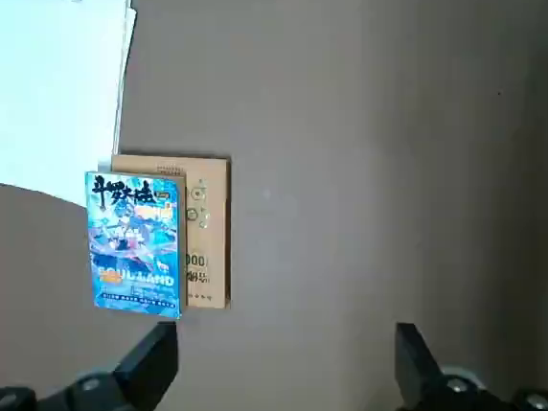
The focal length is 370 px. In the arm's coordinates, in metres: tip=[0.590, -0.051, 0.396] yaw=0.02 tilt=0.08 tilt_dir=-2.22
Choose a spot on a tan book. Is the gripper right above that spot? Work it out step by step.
Tan book: at (205, 173)
Going straight down, the gripper lands at: (321, 190)
Error right in the image: about -0.165 m
Error up in the image: about 0.026 m
Image right, in the arm's axes = (cos(yaw), sin(yaw)) = (cos(0.02), sin(0.02)) = (1.000, 0.020)
Image up, in the arm's axes = (-sin(yaw), cos(yaw)) = (-0.020, 1.000)
Move = error right * image right + error up * image up = -0.165 * (1.000, 0.020) + 0.026 * (-0.020, 1.000) = (-0.166, 0.023) m
New position = tip + move = (0.590, -0.051) + (-0.166, 0.023) = (0.424, -0.028) m
Length of the move = sqrt((-0.166)^2 + 0.023^2) = 0.168 m
Lined up (within 0.02 m)? 0.168 >= 0.02, so no
